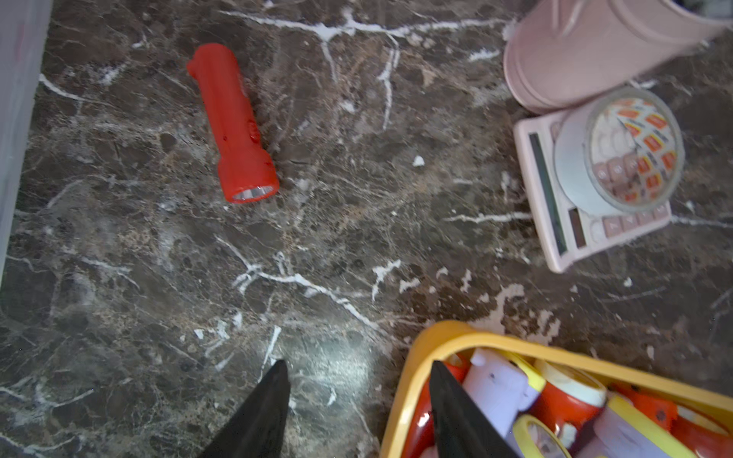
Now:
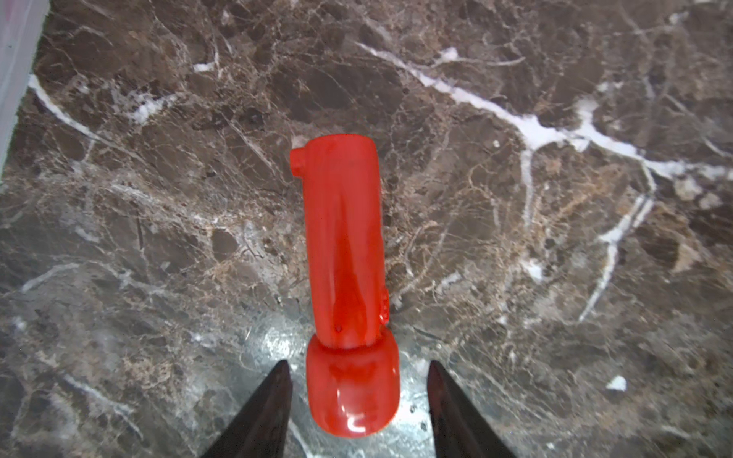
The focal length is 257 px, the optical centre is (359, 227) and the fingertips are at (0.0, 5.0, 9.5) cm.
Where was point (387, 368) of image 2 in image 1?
[261, 160]
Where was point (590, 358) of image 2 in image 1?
[397, 150]
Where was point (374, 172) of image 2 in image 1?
[231, 60]
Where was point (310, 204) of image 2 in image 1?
[201, 85]
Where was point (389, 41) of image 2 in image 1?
[235, 5]
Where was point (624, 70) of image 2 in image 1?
out of view
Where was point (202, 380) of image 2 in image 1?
[171, 234]
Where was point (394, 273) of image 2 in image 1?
[270, 131]
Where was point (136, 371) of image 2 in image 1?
[128, 240]
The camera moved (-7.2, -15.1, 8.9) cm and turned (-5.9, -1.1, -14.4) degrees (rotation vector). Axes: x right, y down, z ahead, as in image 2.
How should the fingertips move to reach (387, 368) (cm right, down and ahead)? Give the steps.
Match in image 1: (261, 160)
Lens distortion: small
Without the rotation = (261, 160) rotated by (5.9, 1.1, 14.4) degrees = (287, 109)
Parallax in y = 109 - 368 = -259 px
Pixels from centre = 109 - 227 = -118 px
Depth = (focal length × move down - pixels from centre × move ahead) / parallax = (257 × (-15.1) - (-118) × 8.9) / (-259) = (-3880.7 - (-1050.2)) / (-259) = -2830.5 / (-259) = 10.9 cm
Right of the camera ≈ 1.2 cm
Down from the camera ≈ 5.6 cm
Offset = (right, down, depth) - fingertips = (1.2, 5.6, 10.9) - (0.0, 5.0, 9.5) = (1.2, 0.6, 1.4) cm
Between the fingers? maybe
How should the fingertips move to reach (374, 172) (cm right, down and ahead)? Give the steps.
Match in image 1: (231, 60)
Lens distortion: small, but non-square pixels can throw off triangulation
Depth ≈ 11.3 cm
Right of the camera = (x - centre x) × depth / focal length = (374 - 359) × 11.3 / 257 = 0.7 cm
Down from the camera = (y - centre y) × depth / focal length = (172 - 227) × 11.3 / 257 = -2.4 cm
Offset = (right, down, depth) - fingertips = (0.7, -2.4, 11.3) - (0.0, 5.0, 9.5) = (0.7, -7.4, 1.8) cm
Between the fingers? no
